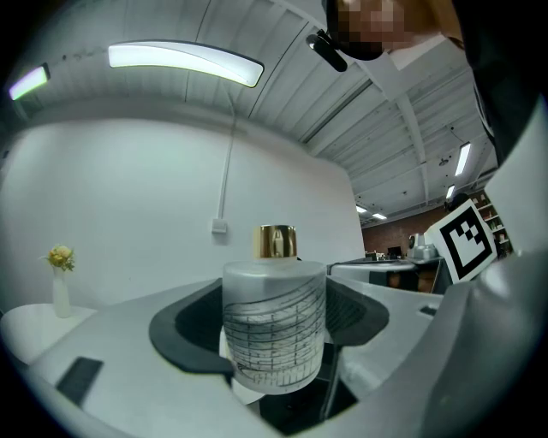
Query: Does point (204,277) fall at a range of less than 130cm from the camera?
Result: yes
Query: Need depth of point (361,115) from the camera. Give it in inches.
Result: It's roughly 34.2in from the lens.
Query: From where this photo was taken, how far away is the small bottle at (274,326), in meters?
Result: That's 0.053m.
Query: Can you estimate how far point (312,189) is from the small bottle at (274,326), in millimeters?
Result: Estimated: 1336mm.
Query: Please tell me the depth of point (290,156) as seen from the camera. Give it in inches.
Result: 49.0in or so.
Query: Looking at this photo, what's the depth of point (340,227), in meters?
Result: 1.388m or so.
